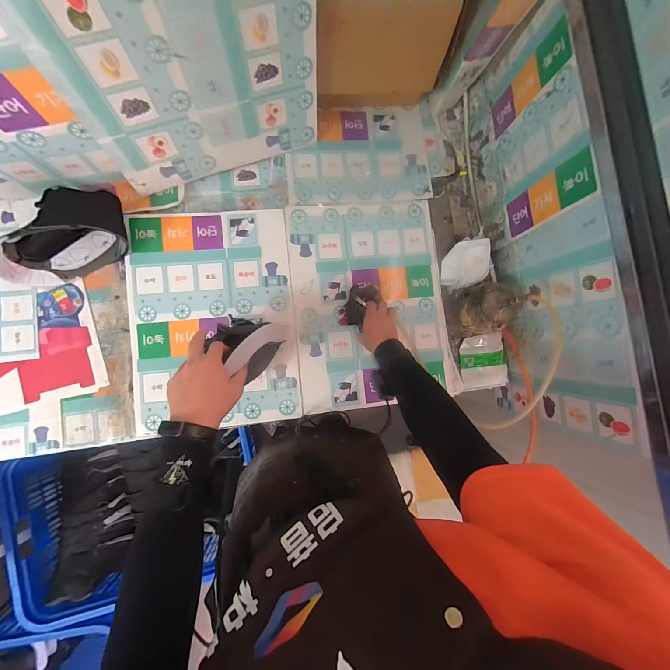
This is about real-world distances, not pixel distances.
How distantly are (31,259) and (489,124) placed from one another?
3.802ft

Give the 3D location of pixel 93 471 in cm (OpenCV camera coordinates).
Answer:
(-92.6, 52.3, 114.2)

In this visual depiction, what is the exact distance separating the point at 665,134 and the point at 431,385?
50.4 cm

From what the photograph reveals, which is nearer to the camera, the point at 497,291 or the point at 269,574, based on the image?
the point at 269,574

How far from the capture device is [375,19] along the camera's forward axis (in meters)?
0.601

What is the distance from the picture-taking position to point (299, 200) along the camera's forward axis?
783 mm

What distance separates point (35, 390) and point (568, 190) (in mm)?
1238

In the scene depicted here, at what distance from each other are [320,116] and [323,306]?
534 mm

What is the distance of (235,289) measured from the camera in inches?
29.48

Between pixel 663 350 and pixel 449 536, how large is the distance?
482 millimetres

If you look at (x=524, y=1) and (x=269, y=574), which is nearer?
(x=269, y=574)

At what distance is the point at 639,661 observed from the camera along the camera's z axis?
0.538ft

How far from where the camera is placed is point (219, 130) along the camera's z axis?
0.681 m

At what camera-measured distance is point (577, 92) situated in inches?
21.62

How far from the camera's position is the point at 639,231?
486 mm

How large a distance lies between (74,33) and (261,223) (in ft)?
1.353

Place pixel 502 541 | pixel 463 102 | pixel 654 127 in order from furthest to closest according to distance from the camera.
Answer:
pixel 463 102
pixel 654 127
pixel 502 541

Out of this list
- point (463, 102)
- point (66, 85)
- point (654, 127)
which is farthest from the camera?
point (463, 102)

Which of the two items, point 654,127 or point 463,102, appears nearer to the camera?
point 654,127

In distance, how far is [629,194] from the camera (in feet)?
1.619

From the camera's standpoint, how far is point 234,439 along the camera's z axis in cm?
128.7

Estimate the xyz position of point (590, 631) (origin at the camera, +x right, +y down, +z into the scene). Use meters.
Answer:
(0.157, 0.182, 0.183)

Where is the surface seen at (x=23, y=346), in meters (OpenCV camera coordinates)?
(-0.734, 0.026, 0.700)
